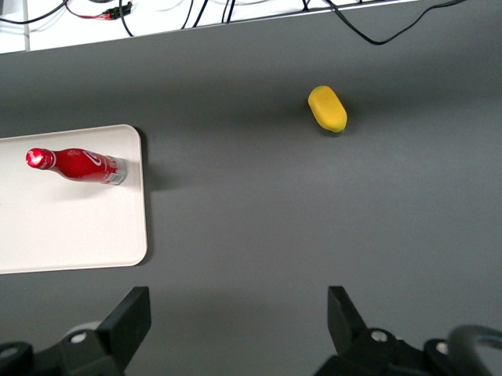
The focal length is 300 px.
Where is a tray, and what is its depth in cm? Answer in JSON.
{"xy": [70, 227], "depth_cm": 58.2}
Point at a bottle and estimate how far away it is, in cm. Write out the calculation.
Location: (77, 164)
Opposite edges: (74, 180), (79, 148)
Size in the image = sqrt((79 - 74)^2 + (180 - 148)^2) = 32 px
Physical size: about 5.1 cm
Depth = focal length * physical size / size in the image = 300 * 5.1 / 32 = 47.8 cm
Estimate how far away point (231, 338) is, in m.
0.543
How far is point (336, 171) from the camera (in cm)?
54.0
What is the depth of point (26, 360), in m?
0.095
